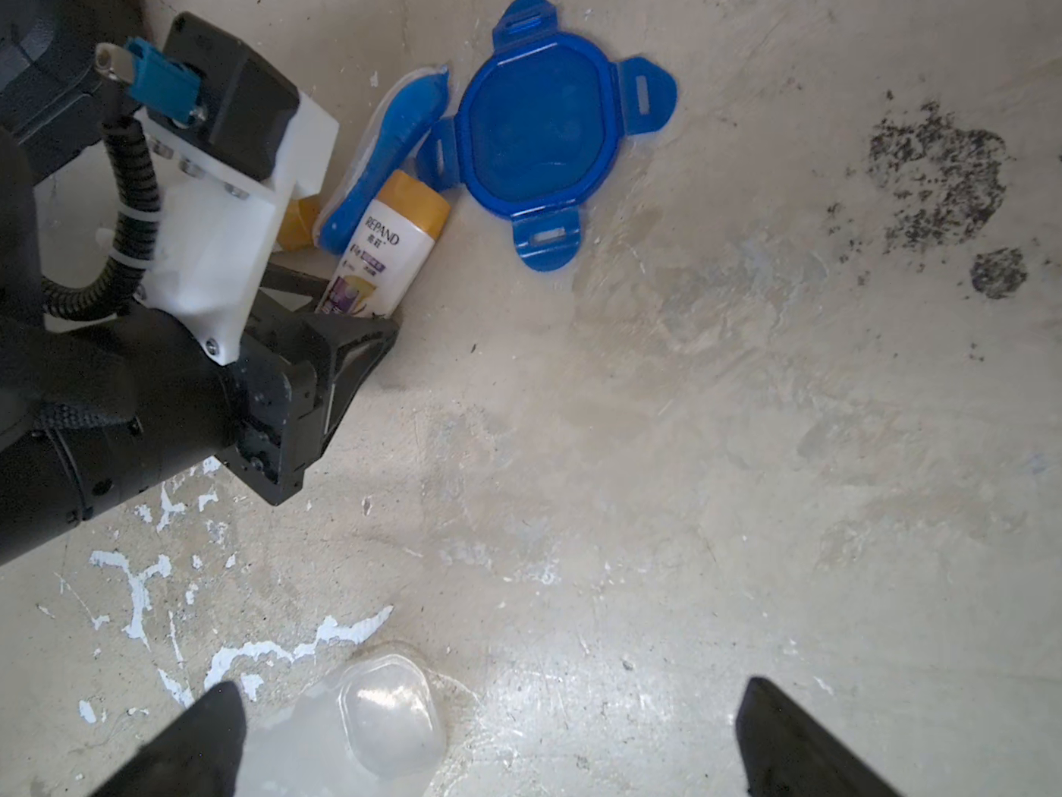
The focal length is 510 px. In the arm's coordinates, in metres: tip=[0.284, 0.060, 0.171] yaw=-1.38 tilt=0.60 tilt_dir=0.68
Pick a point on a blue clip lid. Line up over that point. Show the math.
Blue clip lid: at (553, 105)
Spot straight below the gripper: (591, 552)
Gap right in the image: about -0.015 m
Gap up in the image: about 0.206 m
Image right, in the arm's axes = (cos(yaw), sin(yaw)) = (cos(-1.38), sin(-1.38)) = (0.190, -0.982)
Image up, in the arm's axes = (-sin(yaw), cos(yaw)) = (0.982, 0.190)
Move = gap right * image right + gap up * image up = -0.015 * (0.190, -0.982) + 0.206 * (0.982, 0.190) = (0.199, 0.054) m
Target = tip + move = (0.284, 0.060) + (0.199, 0.054) = (0.483, 0.114) m
Distance to move = sqrt(0.199^2 + 0.054^2) = 0.206 m
Lined up already (within 0.02 m)? 0.206 >= 0.02, so no
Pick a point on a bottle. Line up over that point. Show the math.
Bottle: at (401, 225)
Spot straight below the gripper: (591, 552)
Gap right in the image: about -0.089 m
Gap up in the image: about 0.151 m
Image right, in the arm's axes = (cos(yaw), sin(yaw)) = (cos(-1.38), sin(-1.38)) = (0.190, -0.982)
Image up, in the arm's axes = (-sin(yaw), cos(yaw)) = (0.982, 0.190)
Move = gap right * image right + gap up * image up = -0.089 * (0.190, -0.982) + 0.151 * (0.982, 0.190) = (0.131, 0.116) m
Target = tip + move = (0.284, 0.060) + (0.131, 0.116) = (0.415, 0.176) m
Distance to move = sqrt(0.131^2 + 0.116^2) = 0.175 m
Lined up already (within 0.02 m)? 0.175 >= 0.02, so no
